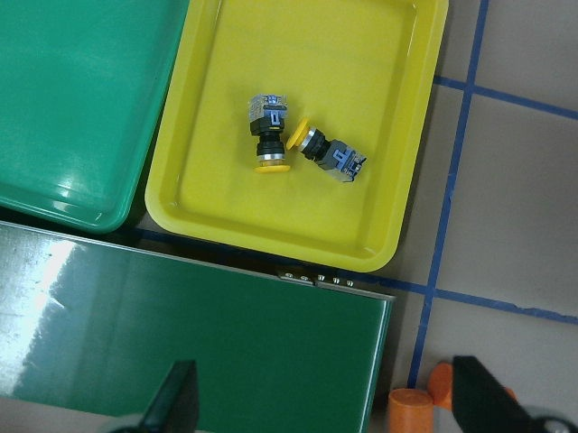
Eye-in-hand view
Input: As a diptych made by cutting this image in two, which panel shows the orange cylinder located at (410, 406), left or right?
Output: right
Input: Should a rope on the orange cylinder located at (410, 406) be pulled rightwards to centre it in the frame?
Output: no
